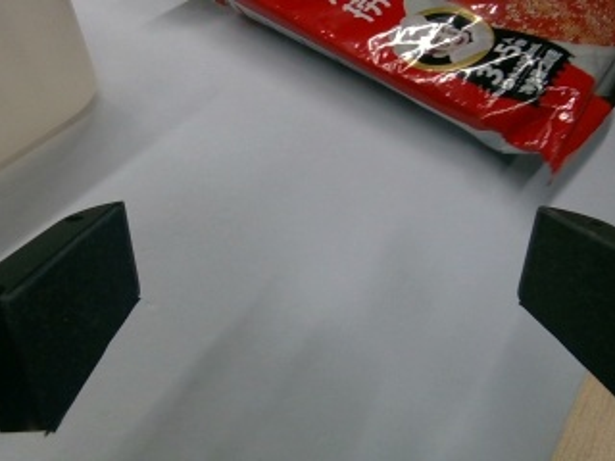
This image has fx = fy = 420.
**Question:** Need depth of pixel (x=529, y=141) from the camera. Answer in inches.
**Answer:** 6.4 inches

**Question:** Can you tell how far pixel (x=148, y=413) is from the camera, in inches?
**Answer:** 4.7 inches

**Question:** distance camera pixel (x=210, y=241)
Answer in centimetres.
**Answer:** 15.4 centimetres

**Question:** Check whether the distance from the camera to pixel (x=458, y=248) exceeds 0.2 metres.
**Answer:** Nope

